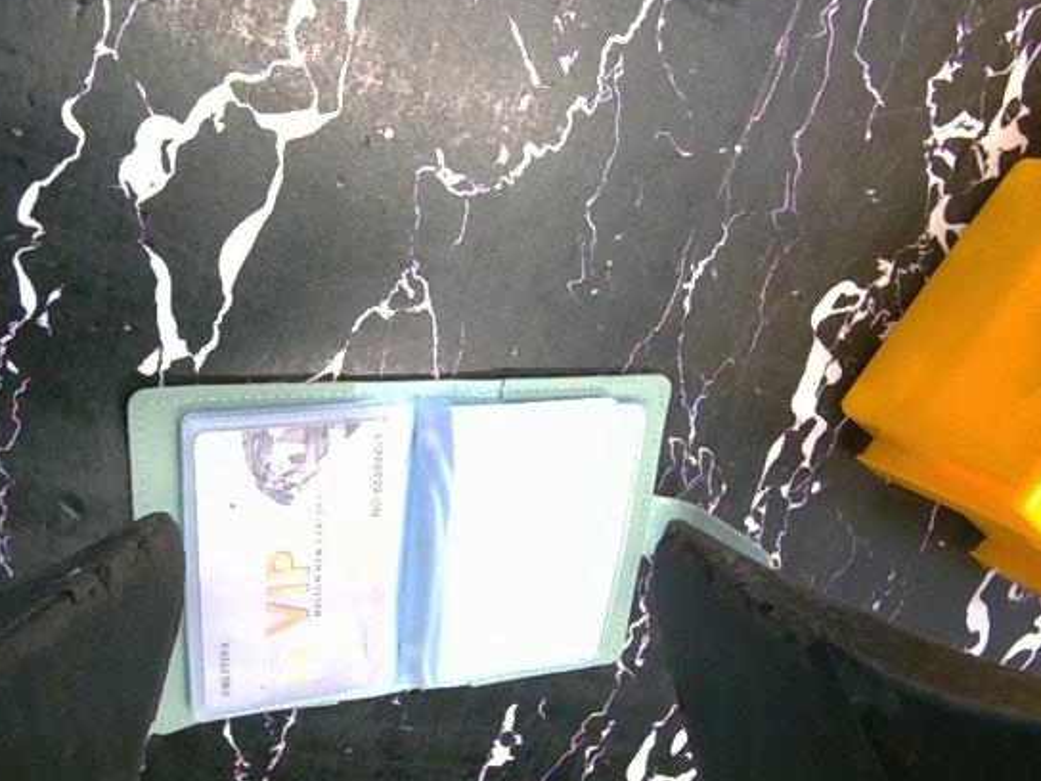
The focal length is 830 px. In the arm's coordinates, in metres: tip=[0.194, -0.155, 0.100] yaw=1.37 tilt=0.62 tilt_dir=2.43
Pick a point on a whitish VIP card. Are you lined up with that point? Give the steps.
Whitish VIP card: at (299, 477)
Going straight down, the gripper lands at: (321, 410)
Offset right in the image ≈ -0.007 m
Offset up in the image ≈ -0.018 m
Image right, in the arm's axes = (cos(yaw), sin(yaw)) = (cos(1.37), sin(1.37)) = (0.199, 0.980)
Image up, in the arm's axes = (-sin(yaw), cos(yaw)) = (-0.980, 0.199)
Move = offset right × image right + offset up × image up = -0.007 × (0.199, 0.980) + (-0.018) × (-0.980, 0.199) = (0.016, -0.010) m
Goal = tip + move = (0.194, -0.155) + (0.016, -0.010) = (0.210, -0.165) m
Distance to move = √(0.016² + (-0.010)²) = 0.019 m
Lined up (within 0.02 m)? 0.019 < 0.02, so yes
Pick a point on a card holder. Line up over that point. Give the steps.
Card holder: at (435, 615)
Going straight down, the gripper lands at: (321, 410)
Offset right in the image ≈ 0.032 m
Offset up in the image ≈ -0.069 m
Image right, in the arm's axes = (cos(yaw), sin(yaw)) = (cos(1.37), sin(1.37)) = (0.199, 0.980)
Image up, in the arm's axes = (-sin(yaw), cos(yaw)) = (-0.980, 0.199)
Move = offset right × image right + offset up × image up = 0.032 × (0.199, 0.980) + (-0.069) × (-0.980, 0.199) = (0.074, 0.018) m
Goal = tip + move = (0.194, -0.155) + (0.074, 0.018) = (0.268, -0.137) m
Distance to move = √(0.074² + 0.018²) = 0.076 m
Lined up before moving (within 0.02 m)? 0.076 ≥ 0.02, so no
